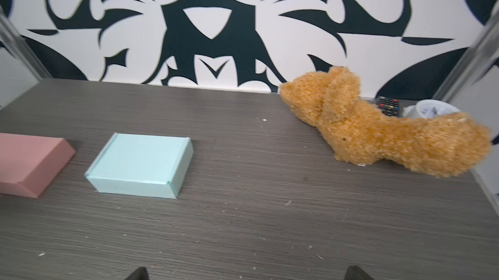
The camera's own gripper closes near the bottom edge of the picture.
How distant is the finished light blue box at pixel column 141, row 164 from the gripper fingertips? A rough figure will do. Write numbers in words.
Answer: Thirty-two centimetres
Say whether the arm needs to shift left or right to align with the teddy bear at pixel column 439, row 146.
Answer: Right
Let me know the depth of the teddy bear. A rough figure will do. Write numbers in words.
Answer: Twenty-three centimetres
